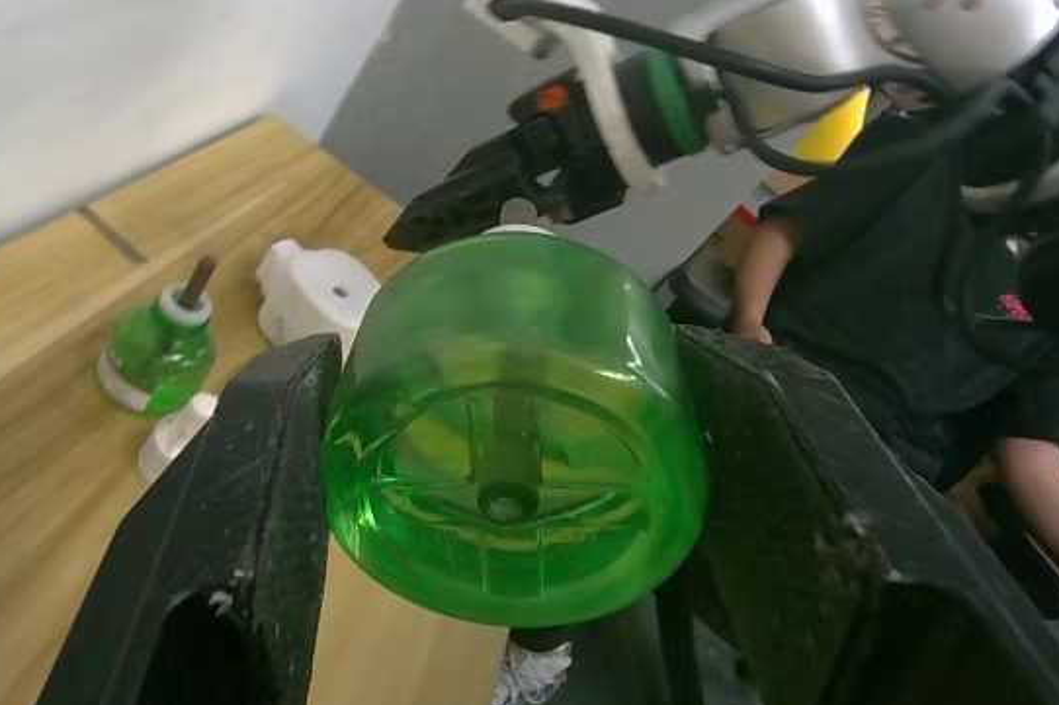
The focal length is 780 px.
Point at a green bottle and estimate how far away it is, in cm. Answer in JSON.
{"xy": [514, 459], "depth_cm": 8.4}
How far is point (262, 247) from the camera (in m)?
0.457
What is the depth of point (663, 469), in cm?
8.1
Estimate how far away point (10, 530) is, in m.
0.266
